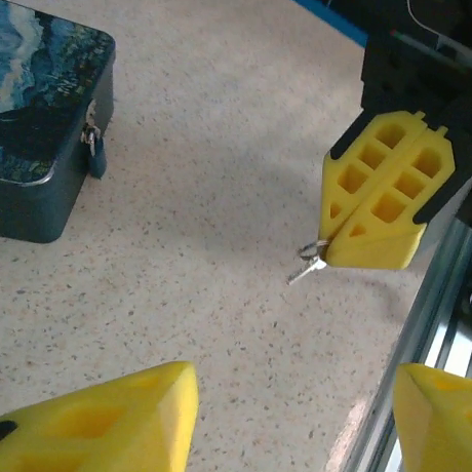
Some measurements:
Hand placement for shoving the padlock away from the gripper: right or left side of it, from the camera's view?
right
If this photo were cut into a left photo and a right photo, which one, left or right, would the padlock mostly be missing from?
right
